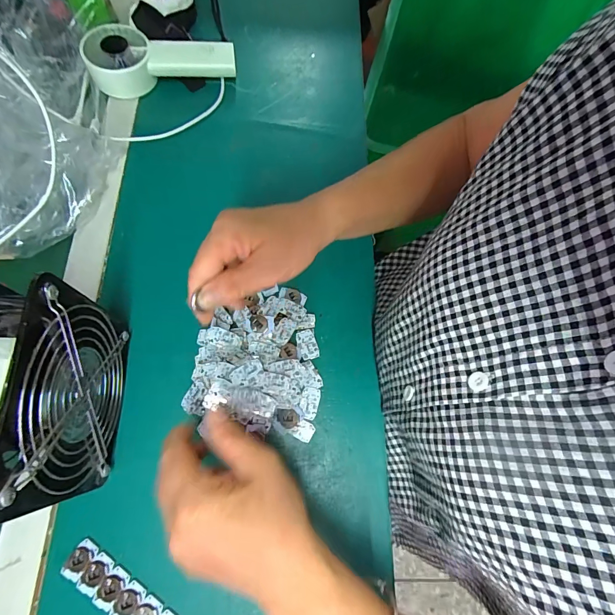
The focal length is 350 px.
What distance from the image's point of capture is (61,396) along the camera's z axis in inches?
9.97

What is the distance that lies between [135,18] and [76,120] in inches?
5.69

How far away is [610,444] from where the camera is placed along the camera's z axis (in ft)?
0.546

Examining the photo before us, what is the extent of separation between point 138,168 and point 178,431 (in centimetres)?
33.4

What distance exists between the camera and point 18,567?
0.969 ft

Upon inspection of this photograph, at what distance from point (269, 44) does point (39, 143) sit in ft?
1.111

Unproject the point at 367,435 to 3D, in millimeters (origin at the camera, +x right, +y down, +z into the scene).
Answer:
(59, 125, 341)

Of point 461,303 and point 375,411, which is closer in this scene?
point 461,303

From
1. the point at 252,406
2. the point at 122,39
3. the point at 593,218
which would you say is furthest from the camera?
the point at 122,39

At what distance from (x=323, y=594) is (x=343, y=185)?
0.949 ft

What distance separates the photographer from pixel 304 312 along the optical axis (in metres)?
0.369

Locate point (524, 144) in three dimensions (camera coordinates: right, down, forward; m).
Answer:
(0.137, -0.103, 0.221)

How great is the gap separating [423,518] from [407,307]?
181mm

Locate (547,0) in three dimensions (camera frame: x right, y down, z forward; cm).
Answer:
(54.8, -70.2, 79.8)

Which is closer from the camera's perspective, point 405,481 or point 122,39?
point 405,481

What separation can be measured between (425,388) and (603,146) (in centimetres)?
17.9

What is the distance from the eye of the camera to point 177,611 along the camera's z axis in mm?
291

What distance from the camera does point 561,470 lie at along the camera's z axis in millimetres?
175

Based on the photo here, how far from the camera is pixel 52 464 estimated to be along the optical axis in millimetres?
236

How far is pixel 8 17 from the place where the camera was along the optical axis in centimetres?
43.7

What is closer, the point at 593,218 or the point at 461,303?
the point at 593,218

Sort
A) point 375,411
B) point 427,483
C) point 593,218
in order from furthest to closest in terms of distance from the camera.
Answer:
point 375,411, point 427,483, point 593,218

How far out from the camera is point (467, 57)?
0.914 m
